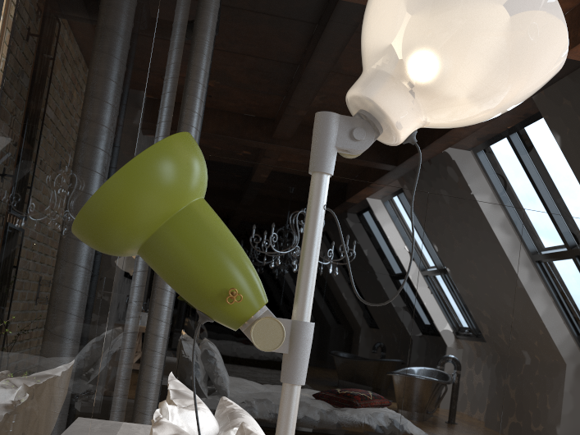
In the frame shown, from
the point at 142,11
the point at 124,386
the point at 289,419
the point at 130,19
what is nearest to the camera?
the point at 289,419

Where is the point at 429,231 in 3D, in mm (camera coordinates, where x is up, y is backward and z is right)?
(-92, -4633, 893)

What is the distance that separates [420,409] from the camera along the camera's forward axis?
449 centimetres

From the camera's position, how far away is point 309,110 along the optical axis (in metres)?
4.62

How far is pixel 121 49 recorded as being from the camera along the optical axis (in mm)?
1555

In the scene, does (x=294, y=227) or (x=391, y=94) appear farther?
(x=294, y=227)

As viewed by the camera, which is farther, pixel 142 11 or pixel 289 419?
pixel 142 11

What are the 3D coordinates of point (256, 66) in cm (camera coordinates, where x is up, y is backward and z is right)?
(94, -461, -21)

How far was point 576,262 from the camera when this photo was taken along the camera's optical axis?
4.75 m

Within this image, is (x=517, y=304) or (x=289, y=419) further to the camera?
(x=517, y=304)

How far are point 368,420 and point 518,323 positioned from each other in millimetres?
1163

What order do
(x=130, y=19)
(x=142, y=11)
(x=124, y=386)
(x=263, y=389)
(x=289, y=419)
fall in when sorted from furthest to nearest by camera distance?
(x=263, y=389) > (x=124, y=386) > (x=142, y=11) > (x=130, y=19) > (x=289, y=419)

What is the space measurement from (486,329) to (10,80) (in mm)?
4211

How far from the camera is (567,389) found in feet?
15.2

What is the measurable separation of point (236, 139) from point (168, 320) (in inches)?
46.9

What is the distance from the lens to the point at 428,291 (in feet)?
15.0

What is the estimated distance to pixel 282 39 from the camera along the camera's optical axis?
4648 mm

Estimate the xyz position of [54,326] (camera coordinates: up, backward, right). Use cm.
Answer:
(-19, -125, -40)

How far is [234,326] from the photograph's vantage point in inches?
33.3

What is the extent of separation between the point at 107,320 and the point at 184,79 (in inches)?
108

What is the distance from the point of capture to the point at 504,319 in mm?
4631

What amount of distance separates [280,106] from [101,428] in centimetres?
269

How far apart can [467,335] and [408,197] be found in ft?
3.14
